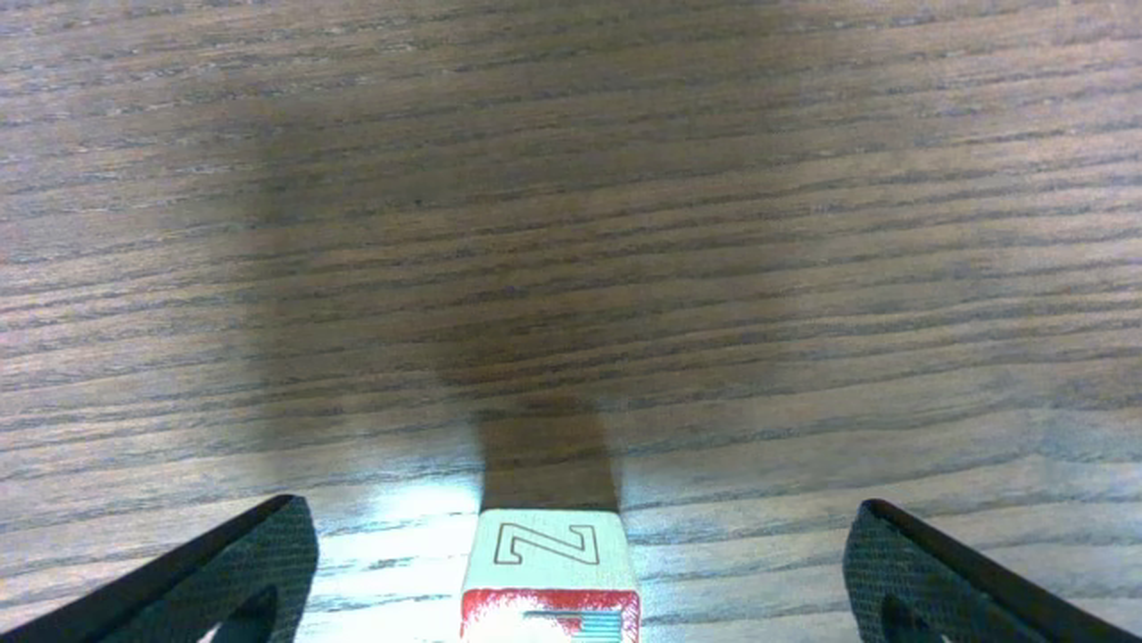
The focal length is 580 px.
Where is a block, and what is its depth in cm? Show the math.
Location: (548, 581)
Opposite edges: (466, 576), (634, 576)
Span in pixels = 634 - 466 = 168 px
Real span: about 2.9 cm
Depth = focal length * real span / span in pixels = 580 * 2.9 / 168 = 10.0 cm
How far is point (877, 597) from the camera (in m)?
0.085
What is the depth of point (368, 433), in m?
0.122
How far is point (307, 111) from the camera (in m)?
0.115
